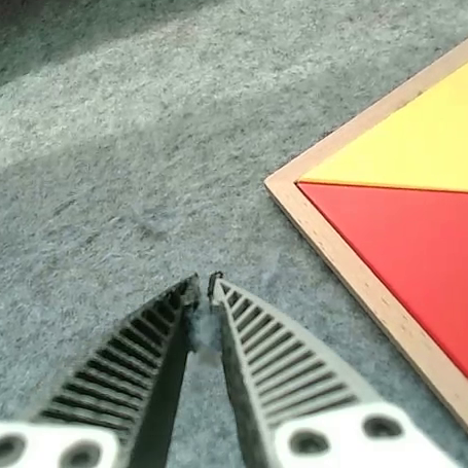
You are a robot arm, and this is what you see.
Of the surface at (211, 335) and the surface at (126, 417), the surface at (211, 335) is lower.
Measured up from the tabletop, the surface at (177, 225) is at 0 mm.
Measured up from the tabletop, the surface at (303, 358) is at 72 mm.
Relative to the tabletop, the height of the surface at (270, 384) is 77 mm.
